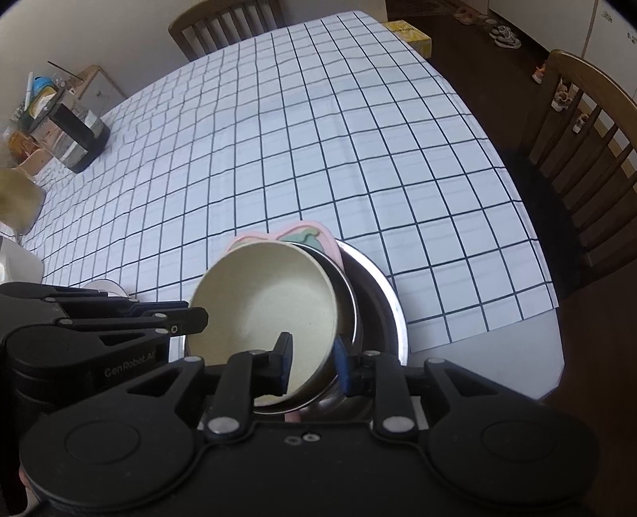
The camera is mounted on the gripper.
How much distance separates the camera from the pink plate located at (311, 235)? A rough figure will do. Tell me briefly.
Estimated at 21 cm.

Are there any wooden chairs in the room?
Yes, there are.

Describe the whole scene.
A table with a white and dark grid-patterned cover stands in a room with wooden chairs around it. Near the black gripper, a cream bowl sits on top of metal bowls, with a pink-edged item behind it. A clear container with a dark handle and some other items are on the left, and shoes lie on the dark floor in the background.

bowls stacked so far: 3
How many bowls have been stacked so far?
3 bowls

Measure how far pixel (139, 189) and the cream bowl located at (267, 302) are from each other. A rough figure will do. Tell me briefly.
approx 34 cm

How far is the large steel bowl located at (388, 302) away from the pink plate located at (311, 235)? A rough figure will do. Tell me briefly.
Close to 7 cm.

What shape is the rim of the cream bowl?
Round

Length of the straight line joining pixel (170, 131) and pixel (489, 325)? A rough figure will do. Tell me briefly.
roughly 54 cm

